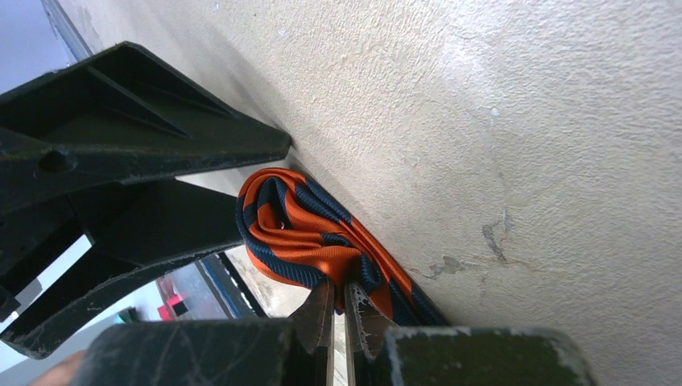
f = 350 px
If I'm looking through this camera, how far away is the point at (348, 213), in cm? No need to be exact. 14 cm
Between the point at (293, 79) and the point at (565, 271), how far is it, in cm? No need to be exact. 11 cm
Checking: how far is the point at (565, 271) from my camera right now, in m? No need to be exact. 0.08 m
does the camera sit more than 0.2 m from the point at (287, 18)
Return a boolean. false
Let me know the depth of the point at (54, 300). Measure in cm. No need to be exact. 15 cm
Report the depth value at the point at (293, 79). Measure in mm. 137 mm
